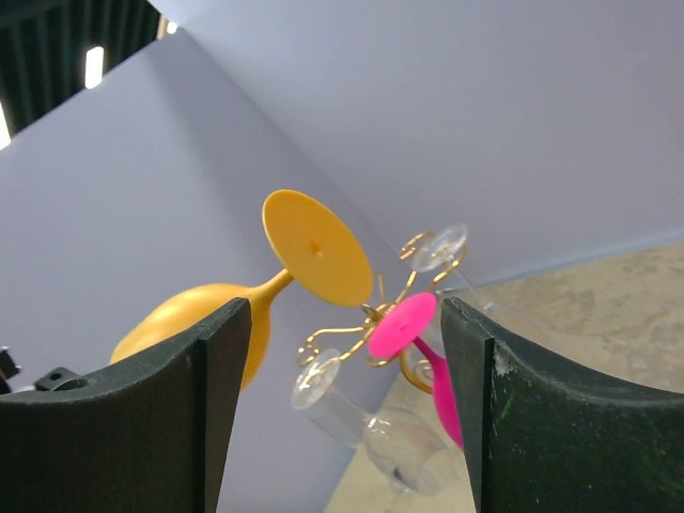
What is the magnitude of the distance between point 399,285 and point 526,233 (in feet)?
1.204

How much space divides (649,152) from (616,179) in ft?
0.215

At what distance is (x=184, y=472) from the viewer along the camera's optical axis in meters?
0.090

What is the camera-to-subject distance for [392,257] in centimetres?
113.5

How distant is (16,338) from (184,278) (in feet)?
0.950

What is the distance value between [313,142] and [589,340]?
2.344 ft

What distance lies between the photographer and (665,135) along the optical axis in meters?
0.602

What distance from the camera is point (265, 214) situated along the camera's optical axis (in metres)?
0.201

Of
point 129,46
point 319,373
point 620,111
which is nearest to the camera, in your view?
point 319,373

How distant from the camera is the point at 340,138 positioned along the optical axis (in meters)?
0.951

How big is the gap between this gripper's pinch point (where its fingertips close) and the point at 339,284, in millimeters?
69

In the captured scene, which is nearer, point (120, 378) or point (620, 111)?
point (120, 378)

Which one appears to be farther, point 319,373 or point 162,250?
point 162,250

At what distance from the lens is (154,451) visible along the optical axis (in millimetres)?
77

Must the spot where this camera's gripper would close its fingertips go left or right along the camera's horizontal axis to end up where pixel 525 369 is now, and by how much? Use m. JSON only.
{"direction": "right", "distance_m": 0.036}

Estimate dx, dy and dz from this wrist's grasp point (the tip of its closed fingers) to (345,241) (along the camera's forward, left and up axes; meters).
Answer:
(0.093, 0.001, 0.028)

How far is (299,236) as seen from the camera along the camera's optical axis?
0.700 ft

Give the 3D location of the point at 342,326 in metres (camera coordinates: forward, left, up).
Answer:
(1.002, 0.016, -0.153)

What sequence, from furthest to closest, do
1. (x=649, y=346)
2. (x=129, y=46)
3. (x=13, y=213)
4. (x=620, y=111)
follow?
(x=129, y=46), (x=13, y=213), (x=620, y=111), (x=649, y=346)

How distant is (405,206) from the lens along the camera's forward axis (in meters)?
1.004

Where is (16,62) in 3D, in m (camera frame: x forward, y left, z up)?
(2.306, 1.847, 1.109)

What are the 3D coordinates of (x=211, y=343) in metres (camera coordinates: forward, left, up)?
(0.106, 0.035, -0.021)

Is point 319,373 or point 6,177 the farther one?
point 6,177

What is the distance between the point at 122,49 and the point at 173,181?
2787 millimetres

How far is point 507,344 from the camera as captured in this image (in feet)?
0.323

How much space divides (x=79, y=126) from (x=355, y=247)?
2.707 feet

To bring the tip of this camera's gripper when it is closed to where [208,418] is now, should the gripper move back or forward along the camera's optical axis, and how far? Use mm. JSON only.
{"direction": "back", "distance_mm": 45}
